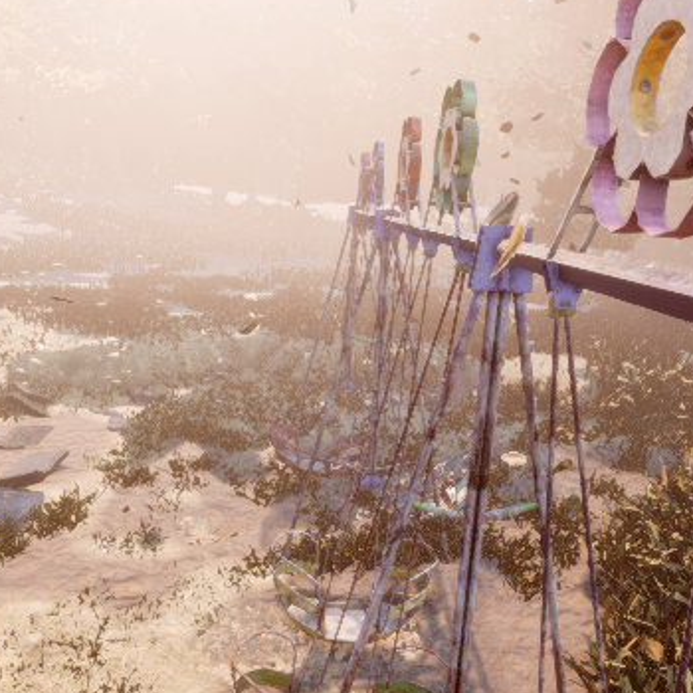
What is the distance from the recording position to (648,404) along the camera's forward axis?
63.2 feet

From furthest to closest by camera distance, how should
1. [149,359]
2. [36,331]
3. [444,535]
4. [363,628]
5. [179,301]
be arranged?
[179,301] > [36,331] > [149,359] > [444,535] > [363,628]

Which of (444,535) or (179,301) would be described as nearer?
(444,535)

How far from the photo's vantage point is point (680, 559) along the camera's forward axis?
10324mm

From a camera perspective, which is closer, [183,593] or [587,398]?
[183,593]

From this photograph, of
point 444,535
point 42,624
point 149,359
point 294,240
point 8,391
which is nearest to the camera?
point 42,624

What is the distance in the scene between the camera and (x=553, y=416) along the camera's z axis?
3302 mm

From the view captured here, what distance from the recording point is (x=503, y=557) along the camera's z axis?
454 inches

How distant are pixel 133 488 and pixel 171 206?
6303 centimetres

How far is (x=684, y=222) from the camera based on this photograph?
2114mm

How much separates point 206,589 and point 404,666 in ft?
11.6

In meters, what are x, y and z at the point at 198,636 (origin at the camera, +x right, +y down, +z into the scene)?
(-2.22, 4.42, 9.51)

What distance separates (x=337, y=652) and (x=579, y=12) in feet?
180

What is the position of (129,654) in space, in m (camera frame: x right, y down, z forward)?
(-3.06, 4.40, 8.96)

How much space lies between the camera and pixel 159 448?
16117 mm

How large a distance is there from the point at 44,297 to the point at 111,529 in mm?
19889

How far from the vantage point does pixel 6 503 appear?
511 inches

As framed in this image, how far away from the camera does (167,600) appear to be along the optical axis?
10148mm

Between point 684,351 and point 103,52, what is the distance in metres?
56.6

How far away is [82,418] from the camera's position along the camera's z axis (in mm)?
18248

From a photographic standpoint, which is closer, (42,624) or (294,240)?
(42,624)

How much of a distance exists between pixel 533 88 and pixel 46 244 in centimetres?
3621

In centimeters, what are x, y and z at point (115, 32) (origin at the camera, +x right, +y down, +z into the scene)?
(-2120, -2888, 6233)
